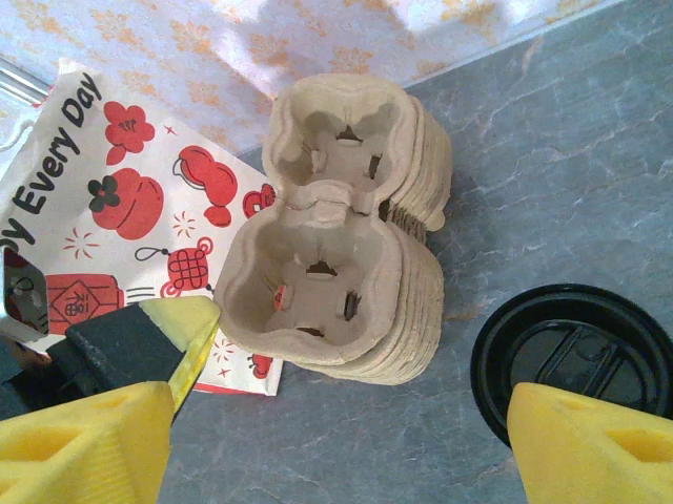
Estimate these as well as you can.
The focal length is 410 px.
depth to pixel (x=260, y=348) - 23 centimetres
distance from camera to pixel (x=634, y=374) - 19 centimetres
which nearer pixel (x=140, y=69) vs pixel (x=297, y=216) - pixel (x=297, y=216)
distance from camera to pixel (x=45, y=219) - 27 centimetres
